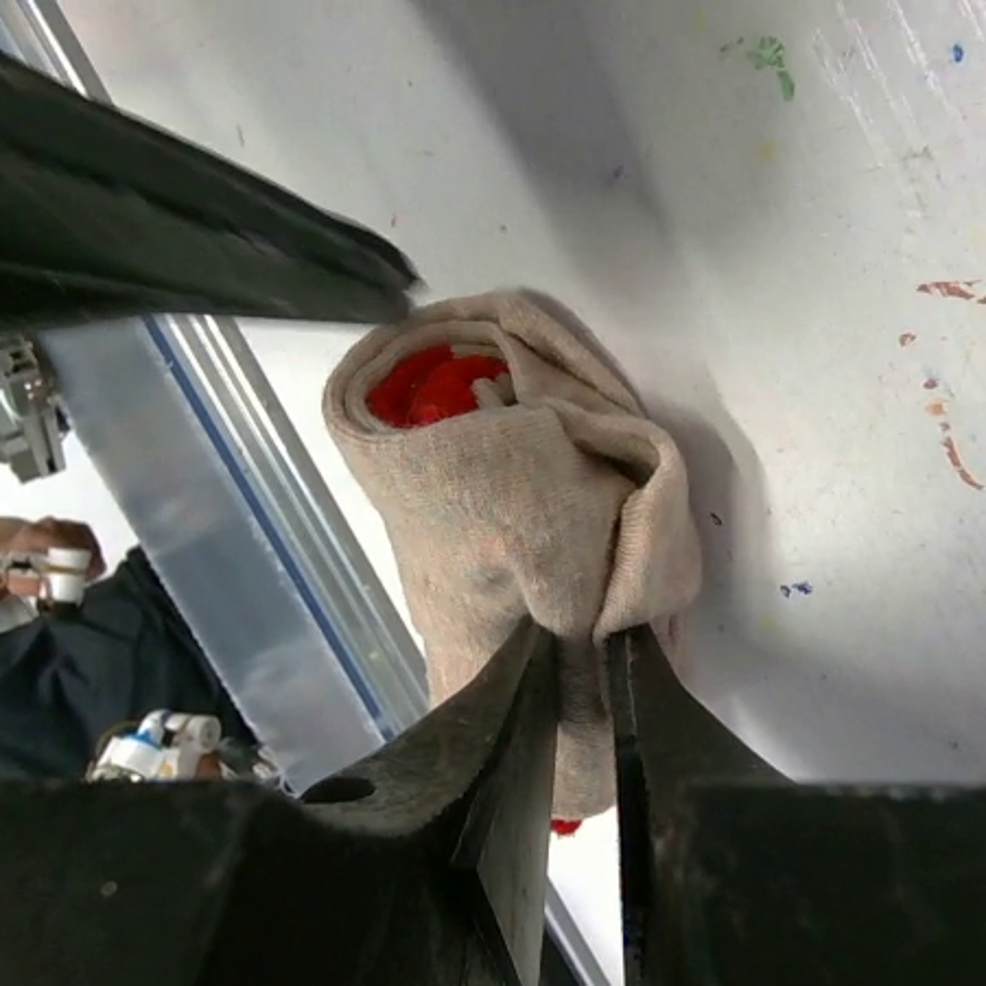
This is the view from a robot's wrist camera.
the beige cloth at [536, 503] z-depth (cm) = 12
